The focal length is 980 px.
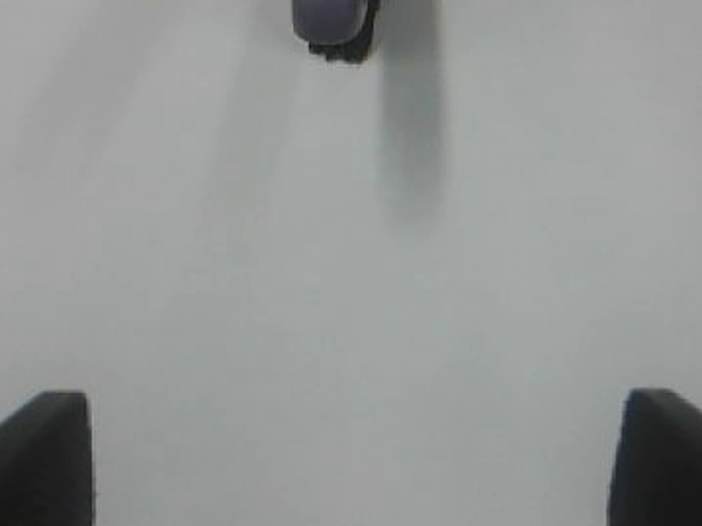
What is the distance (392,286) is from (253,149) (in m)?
0.104

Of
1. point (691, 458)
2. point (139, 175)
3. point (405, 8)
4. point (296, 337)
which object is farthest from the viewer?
point (405, 8)

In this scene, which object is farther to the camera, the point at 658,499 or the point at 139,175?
the point at 139,175

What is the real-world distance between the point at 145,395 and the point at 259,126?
157 millimetres

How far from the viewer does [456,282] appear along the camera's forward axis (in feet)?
1.420

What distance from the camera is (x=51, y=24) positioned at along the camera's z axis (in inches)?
20.88

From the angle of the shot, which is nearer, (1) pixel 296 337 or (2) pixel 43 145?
(1) pixel 296 337

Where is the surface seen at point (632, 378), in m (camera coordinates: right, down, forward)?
(0.116, 0.047, 0.407)

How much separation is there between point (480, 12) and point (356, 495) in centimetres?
29.6

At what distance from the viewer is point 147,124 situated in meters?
0.486

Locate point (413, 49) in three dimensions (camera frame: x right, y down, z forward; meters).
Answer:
(0.034, -0.116, 0.527)

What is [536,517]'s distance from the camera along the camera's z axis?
1.216 ft

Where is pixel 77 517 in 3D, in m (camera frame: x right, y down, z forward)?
(-0.031, 0.029, 0.115)

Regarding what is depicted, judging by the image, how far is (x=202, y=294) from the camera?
425 mm

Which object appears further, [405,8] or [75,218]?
[405,8]

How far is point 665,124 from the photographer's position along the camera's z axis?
497 millimetres

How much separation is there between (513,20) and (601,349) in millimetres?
216

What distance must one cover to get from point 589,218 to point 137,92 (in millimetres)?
234

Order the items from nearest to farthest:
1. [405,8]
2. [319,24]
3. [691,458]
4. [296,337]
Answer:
[691,458]
[319,24]
[296,337]
[405,8]

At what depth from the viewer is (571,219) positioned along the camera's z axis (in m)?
0.457

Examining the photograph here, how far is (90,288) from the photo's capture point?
0.426 meters

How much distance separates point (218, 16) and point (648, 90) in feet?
0.777

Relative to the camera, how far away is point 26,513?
0.098m
